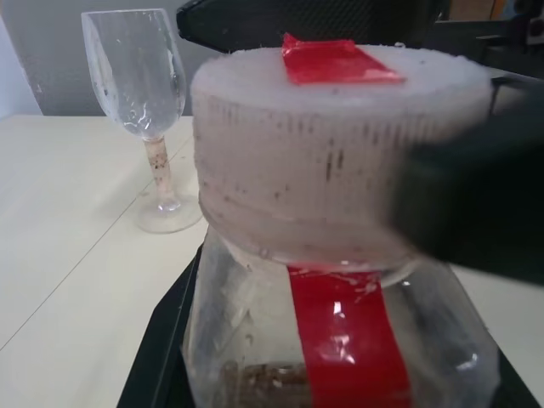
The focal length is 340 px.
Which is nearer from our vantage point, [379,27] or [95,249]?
[379,27]

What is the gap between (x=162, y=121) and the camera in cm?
27.6

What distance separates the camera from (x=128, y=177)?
43.6 cm

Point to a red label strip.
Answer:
(344,336)

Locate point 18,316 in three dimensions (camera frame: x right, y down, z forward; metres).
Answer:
(-0.191, 0.082, 0.252)

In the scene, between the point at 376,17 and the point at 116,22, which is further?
the point at 116,22

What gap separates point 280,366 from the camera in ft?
0.215

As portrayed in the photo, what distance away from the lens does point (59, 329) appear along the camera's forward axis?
0.788ft

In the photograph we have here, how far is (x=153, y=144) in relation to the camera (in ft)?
0.973

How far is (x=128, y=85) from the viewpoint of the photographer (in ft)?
0.828

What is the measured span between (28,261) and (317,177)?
336 mm

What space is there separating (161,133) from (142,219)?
0.344 feet

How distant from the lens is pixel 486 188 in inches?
2.12

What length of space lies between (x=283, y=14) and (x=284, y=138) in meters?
0.037

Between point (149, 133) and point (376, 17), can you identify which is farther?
point (149, 133)

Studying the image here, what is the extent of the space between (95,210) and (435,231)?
387 mm

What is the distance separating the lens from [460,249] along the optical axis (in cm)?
6.1

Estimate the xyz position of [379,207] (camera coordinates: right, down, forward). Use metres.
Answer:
(0.023, 0.000, 0.073)
